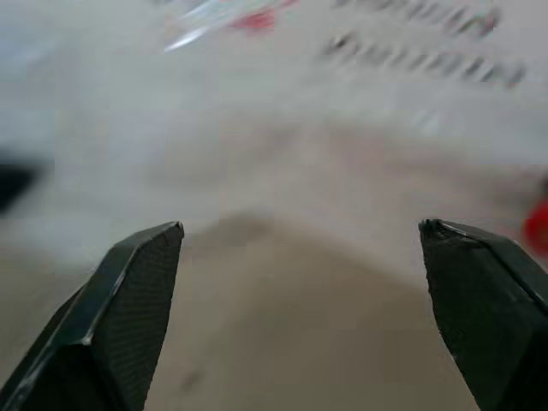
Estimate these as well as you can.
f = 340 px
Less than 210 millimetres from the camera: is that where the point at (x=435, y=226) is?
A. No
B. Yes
B
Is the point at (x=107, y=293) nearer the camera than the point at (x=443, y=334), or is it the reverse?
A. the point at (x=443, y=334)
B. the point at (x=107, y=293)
B
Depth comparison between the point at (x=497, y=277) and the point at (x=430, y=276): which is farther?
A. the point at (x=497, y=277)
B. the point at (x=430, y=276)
B
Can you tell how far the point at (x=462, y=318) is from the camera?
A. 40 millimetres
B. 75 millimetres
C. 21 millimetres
B
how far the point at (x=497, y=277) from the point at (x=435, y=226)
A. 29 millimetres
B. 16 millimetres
A
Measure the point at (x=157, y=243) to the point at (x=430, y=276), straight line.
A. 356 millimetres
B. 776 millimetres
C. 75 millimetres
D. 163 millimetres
C
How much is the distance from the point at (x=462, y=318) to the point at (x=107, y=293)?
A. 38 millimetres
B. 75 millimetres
B
